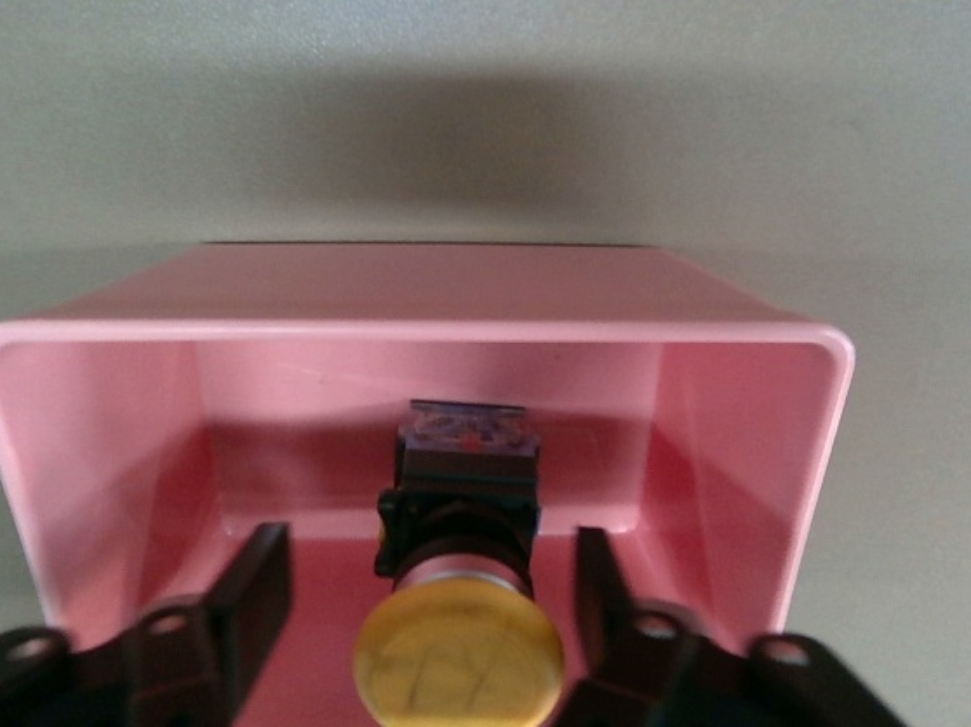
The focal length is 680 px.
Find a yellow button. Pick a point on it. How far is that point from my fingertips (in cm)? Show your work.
Where the fingertips would meet: at (436, 557), depth ≈ 16.4 cm
Yellow button: at (460, 653), depth ≈ 11.7 cm
Ahead = object depth - fingertip depth = 11.7 - 16.4 = -4.7 cm
Right of the fingertips ≈ 0.7 cm
Down from the fingertips ≈ 0.0 cm
Distance = sqrt(ahead^2 + right^2 + down^2) = sqrt((-4.7)^2 + 0.7^2 + 0.0^2) = 4.8 cm
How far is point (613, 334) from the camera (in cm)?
11.1
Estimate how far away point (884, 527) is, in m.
0.219
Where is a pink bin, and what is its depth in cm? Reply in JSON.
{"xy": [223, 392], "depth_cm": 18.5}
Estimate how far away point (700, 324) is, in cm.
11.2
